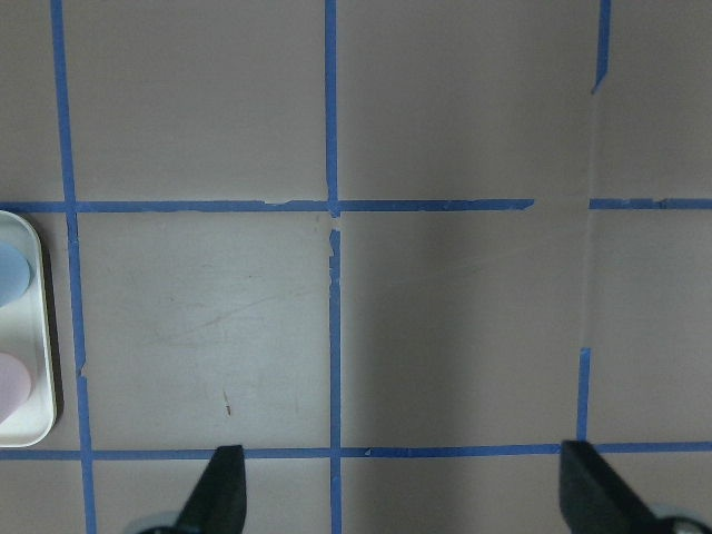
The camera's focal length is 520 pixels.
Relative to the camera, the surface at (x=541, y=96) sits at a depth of 0.467 m.
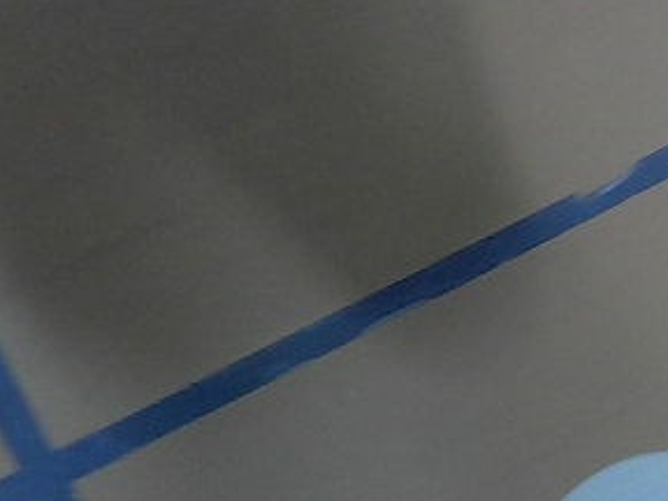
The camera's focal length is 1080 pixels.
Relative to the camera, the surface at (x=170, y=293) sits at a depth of 0.309 m.
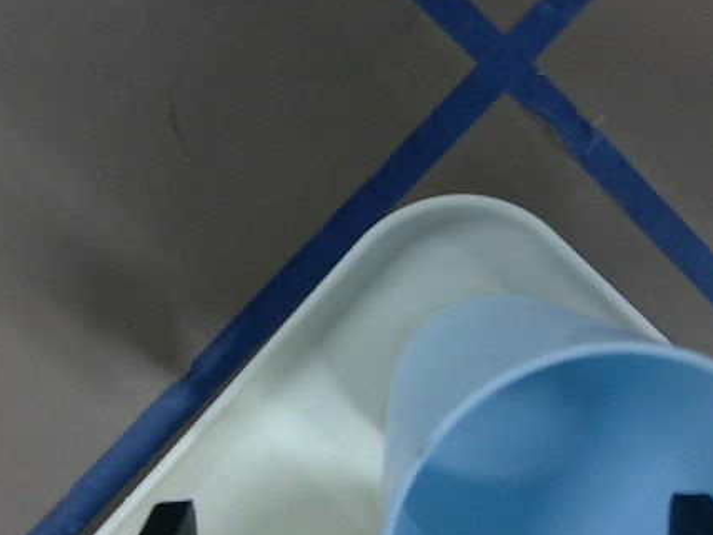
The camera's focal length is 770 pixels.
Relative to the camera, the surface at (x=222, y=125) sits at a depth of 0.196 m.
